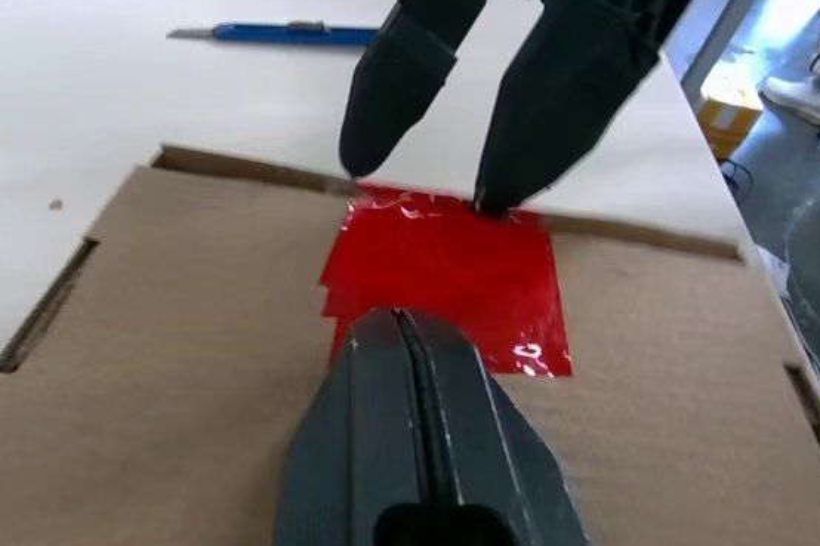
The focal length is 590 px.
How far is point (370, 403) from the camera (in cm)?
6.7
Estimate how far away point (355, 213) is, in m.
0.132
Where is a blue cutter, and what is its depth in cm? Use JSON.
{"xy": [276, 36], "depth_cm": 33.1}
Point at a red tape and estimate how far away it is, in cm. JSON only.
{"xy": [453, 273], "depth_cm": 12.2}
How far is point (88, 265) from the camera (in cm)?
11.8
